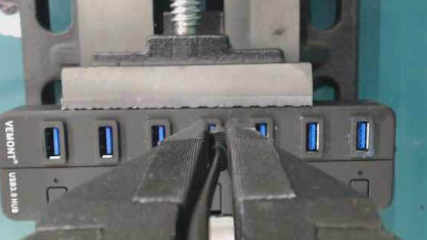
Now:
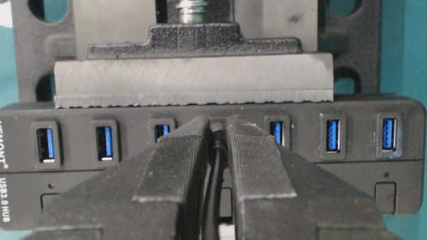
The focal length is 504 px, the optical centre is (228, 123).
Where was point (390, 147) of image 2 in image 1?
[364, 147]
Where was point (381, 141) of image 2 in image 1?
[355, 142]
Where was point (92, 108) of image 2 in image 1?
[95, 110]
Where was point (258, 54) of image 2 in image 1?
[245, 63]
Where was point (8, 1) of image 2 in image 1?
[17, 13]
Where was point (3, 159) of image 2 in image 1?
[13, 155]
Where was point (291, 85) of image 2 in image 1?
[274, 91]
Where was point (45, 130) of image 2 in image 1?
[51, 129]
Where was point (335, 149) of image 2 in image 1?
[314, 149]
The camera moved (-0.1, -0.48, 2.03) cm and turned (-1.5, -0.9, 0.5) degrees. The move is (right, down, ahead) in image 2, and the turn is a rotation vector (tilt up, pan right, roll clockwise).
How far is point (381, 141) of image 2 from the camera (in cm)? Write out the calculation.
Match in image 1: (355, 142)
Lens distortion: small
Corrected for the turn = (355, 142) rotated by (1.5, 0.9, -0.5) degrees = (363, 128)
Shift in x = 363 - 381 = -18 px
Pixels from centre = 363 - 228 = 135 px
Depth = (focal length * move right - pixels from centre * move ahead) / shift = (504 * (-0.1) - 135 * 2.03) / (-18) = (-50.4 - 274.05) / (-18) = -324.45 / (-18) = 18.0 cm
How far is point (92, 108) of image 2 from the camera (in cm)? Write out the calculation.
Match in image 1: (95, 110)
Lens distortion: small
Corrected for the turn = (95, 110) rotated by (1.5, 0.9, -0.5) degrees = (103, 98)
Shift in x = 103 - 92 = 11 px
Pixels from centre = 103 - 228 = -125 px
Depth = (focal length * move right - pixels from centre * move ahead) / shift = (504 * (-0.1) - (-125) * 2.03) / 11 = (-50.4 - (-253.75)) / 11 = 203.35 / 11 = 18.5 cm
